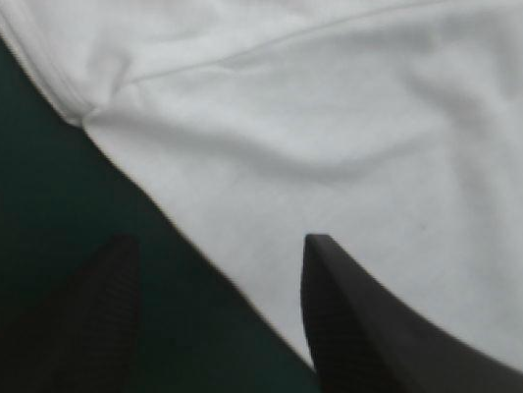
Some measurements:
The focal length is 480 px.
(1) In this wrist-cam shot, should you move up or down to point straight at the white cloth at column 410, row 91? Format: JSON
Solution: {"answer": "up"}
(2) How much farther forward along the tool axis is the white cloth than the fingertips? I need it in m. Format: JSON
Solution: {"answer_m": 0.064}
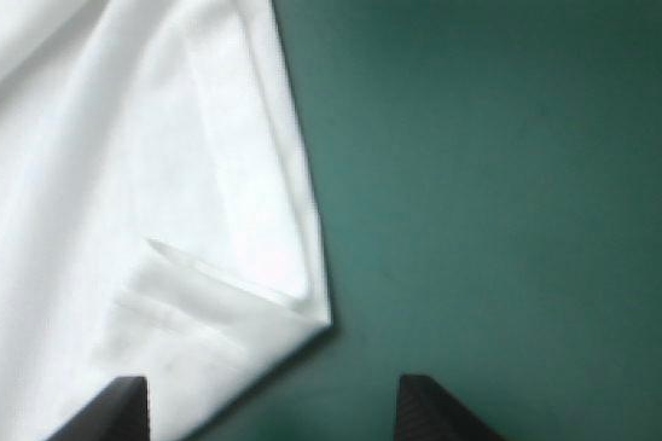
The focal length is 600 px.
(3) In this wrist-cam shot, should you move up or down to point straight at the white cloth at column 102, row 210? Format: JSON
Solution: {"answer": "up"}
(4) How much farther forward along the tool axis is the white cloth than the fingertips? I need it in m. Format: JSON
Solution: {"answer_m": 0.089}
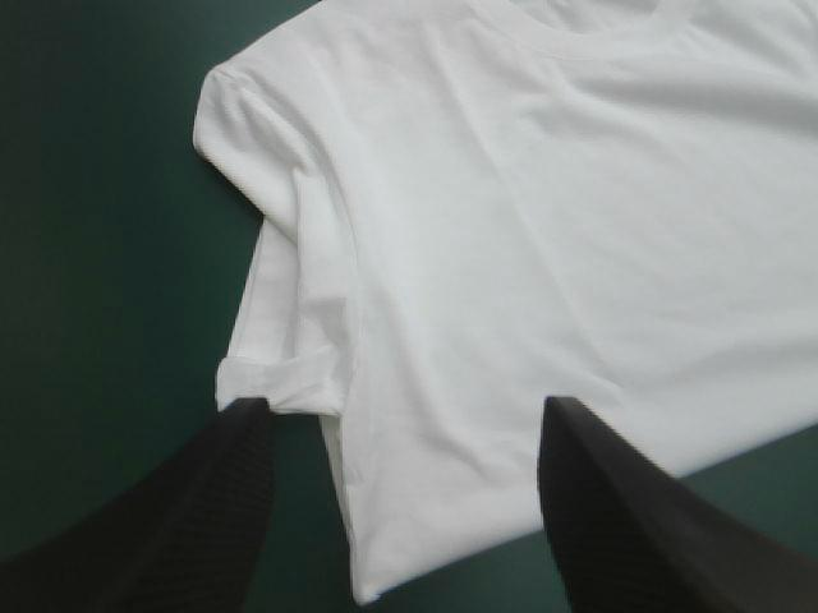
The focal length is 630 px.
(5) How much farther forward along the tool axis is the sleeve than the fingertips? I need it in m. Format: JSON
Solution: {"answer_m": 0.203}
